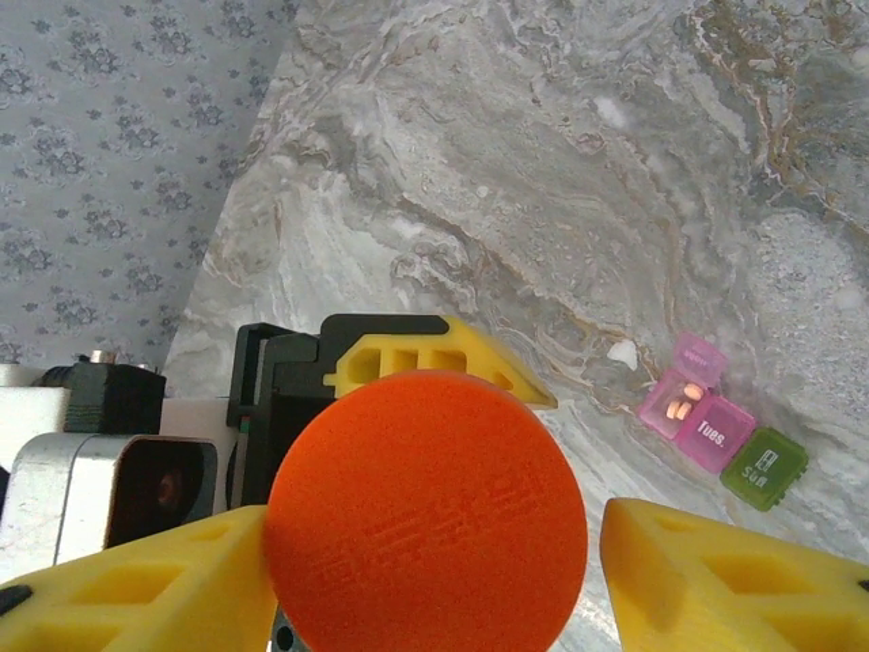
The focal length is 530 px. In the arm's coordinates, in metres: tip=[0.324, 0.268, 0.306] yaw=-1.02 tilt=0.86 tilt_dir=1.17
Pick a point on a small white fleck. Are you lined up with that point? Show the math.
Small white fleck: pixel (622, 352)
Spot straight below the gripper: (442, 527)
Error right in the image: about -0.041 m, ignoring height (the point only appears right of the landing spot because of the viewpoint)
Error up in the image: about 0.077 m
Image right, in the arm's axes = (cos(yaw), sin(yaw)) = (cos(-1.02), sin(-1.02)) = (0.523, -0.852)
Image up, in the arm's axes = (-sin(yaw), cos(yaw)) = (0.852, 0.523)
Move = error right * image right + error up * image up = -0.041 * (0.523, -0.852) + 0.077 * (0.852, 0.523) = (0.044, 0.075) m
Goal = tip + move = (0.324, 0.268) + (0.044, 0.075) = (0.368, 0.343) m
Length of the move = sqrt(0.044^2 + 0.075^2) = 0.087 m
Lined up (within 0.02 m)? 0.087 >= 0.02, so no
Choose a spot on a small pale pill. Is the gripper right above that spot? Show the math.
Small pale pill: pixel (693, 390)
Spot straight below the gripper: (442, 527)
Error right in the image: about 0.003 m
Error up in the image: about 0.045 m
Image right, in the arm's axes = (cos(yaw), sin(yaw)) = (cos(-1.02), sin(-1.02)) = (0.523, -0.852)
Image up, in the arm's axes = (-sin(yaw), cos(yaw)) = (0.852, 0.523)
Move = error right * image right + error up * image up = 0.003 * (0.523, -0.852) + 0.045 * (0.852, 0.523) = (0.040, 0.021) m
Goal = tip + move = (0.324, 0.268) + (0.040, 0.021) = (0.364, 0.289) m
Length of the move = sqrt(0.040^2 + 0.021^2) = 0.045 m
Lined up (within 0.02 m)? 0.045 >= 0.02, so no
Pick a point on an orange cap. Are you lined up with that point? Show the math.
Orange cap: pixel (427, 515)
Spot straight below the gripper: (442, 527)
Error right in the image: about 0.007 m, ignoring height (the point only appears left of the landing spot because of the viewpoint)
Error up in the image: about 0.004 m
Image right, in the arm's axes = (cos(yaw), sin(yaw)) = (cos(-1.02), sin(-1.02)) = (0.523, -0.852)
Image up, in the arm's axes = (-sin(yaw), cos(yaw)) = (0.852, 0.523)
Move = error right * image right + error up * image up = 0.007 * (0.523, -0.852) + 0.004 * (0.852, 0.523) = (0.007, -0.004) m
Goal = tip + move = (0.324, 0.268) + (0.007, -0.004) = (0.331, 0.264) m
Length of the move = sqrt(0.007^2 + (-0.004)^2) = 0.008 m
Lined up (within 0.02 m)? 0.008 < 0.02, so yes
